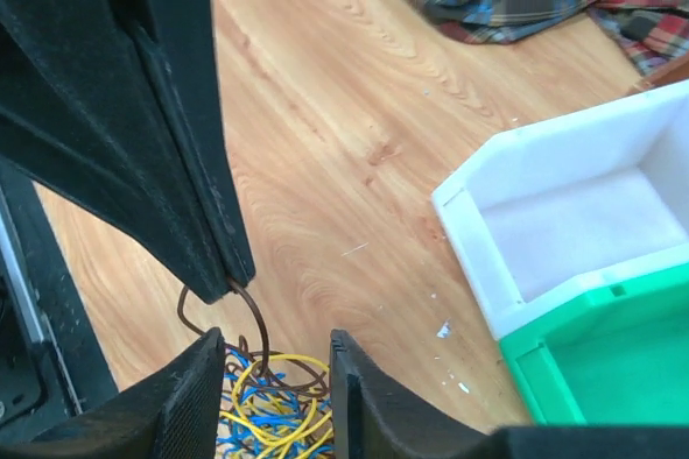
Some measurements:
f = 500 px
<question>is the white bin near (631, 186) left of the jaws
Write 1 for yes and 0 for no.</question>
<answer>0</answer>
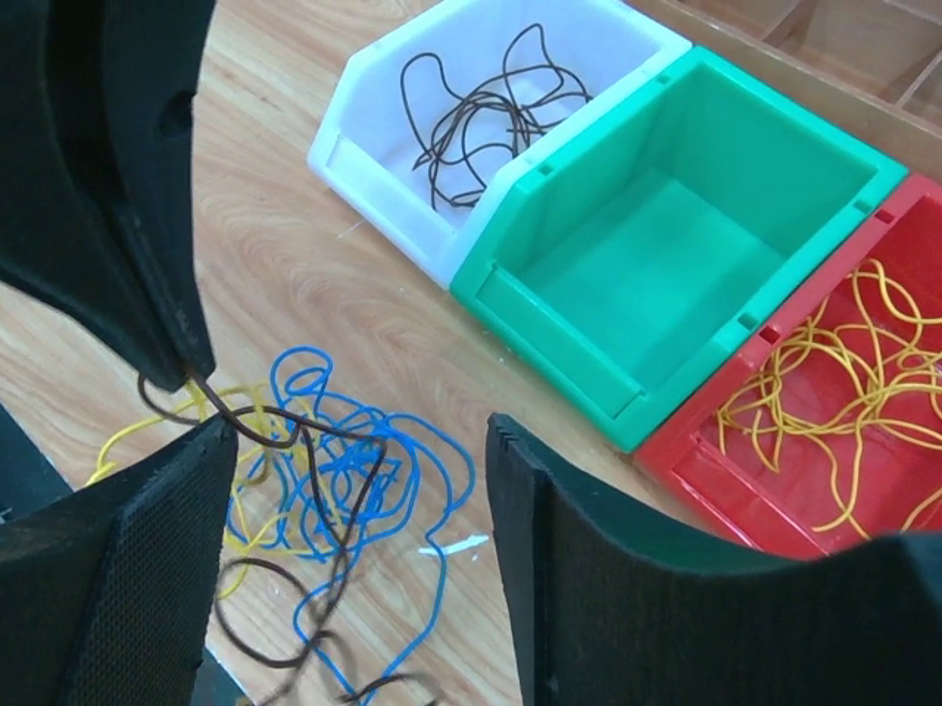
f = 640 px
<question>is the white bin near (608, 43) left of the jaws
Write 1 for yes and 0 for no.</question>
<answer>0</answer>
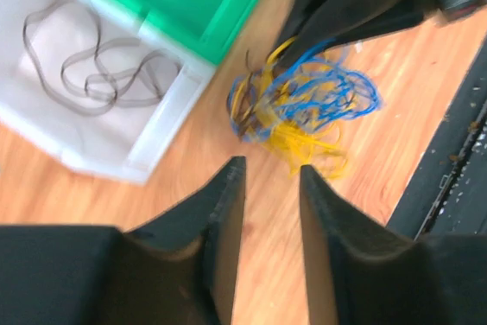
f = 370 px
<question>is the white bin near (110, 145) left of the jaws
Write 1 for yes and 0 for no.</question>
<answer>1</answer>
